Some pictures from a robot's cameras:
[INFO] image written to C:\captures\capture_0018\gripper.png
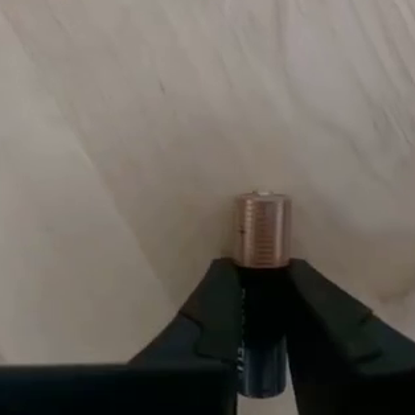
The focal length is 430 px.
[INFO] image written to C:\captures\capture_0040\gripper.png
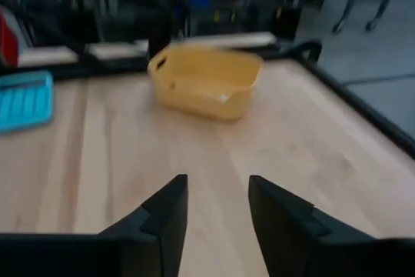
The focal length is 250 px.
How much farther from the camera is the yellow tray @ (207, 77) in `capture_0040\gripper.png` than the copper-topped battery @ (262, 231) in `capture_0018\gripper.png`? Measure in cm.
44.8

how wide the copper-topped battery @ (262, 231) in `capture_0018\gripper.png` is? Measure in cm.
1.2

